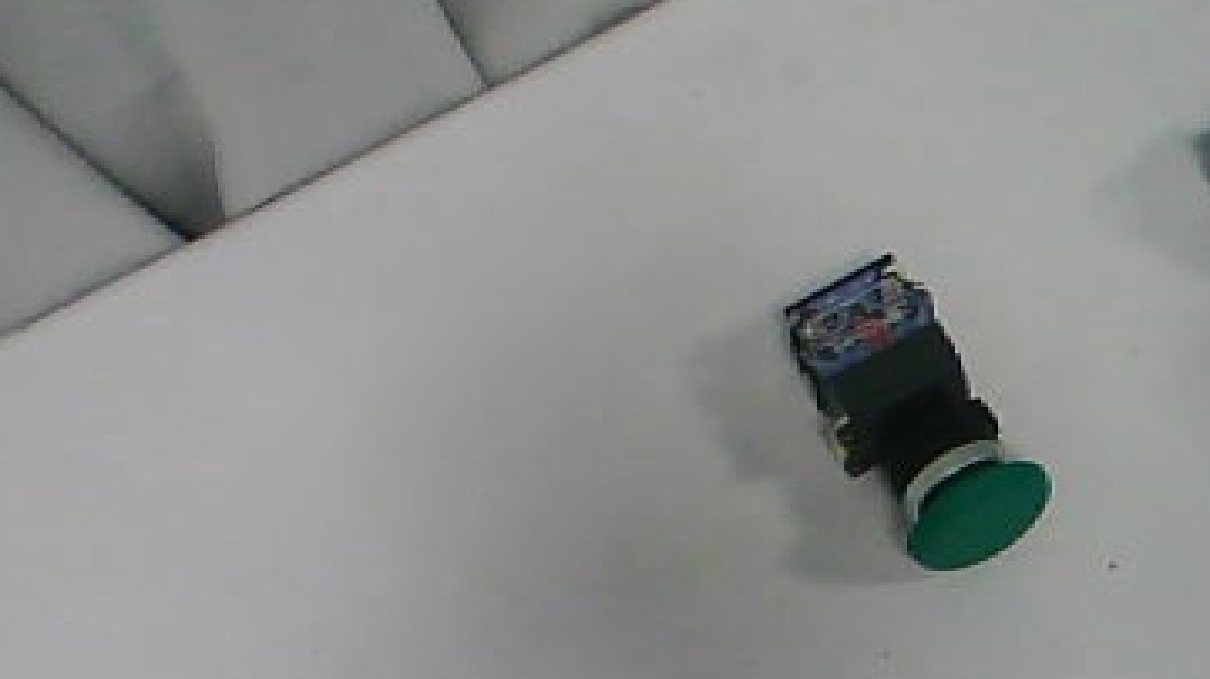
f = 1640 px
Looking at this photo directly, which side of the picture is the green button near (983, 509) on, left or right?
right
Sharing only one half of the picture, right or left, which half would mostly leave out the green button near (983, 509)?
left
